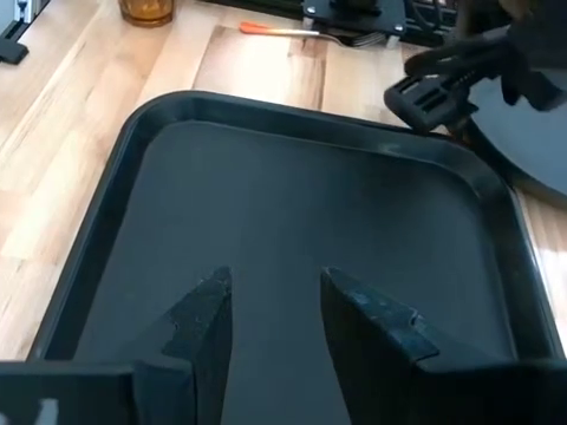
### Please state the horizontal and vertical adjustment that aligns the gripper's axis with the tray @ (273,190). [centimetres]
The gripper should go 1.4 cm right and 4.3 cm down.

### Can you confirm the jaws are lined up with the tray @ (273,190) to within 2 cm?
no

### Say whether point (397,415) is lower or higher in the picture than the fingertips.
In the picture, point (397,415) appears lower than the fingertips.

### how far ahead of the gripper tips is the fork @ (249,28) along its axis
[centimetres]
Around 41.9 cm forward.

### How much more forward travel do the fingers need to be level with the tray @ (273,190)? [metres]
0.230 m in the pointing direction.

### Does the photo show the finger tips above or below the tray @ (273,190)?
The finger tips appear below the tray @ (273,190) in the photo.

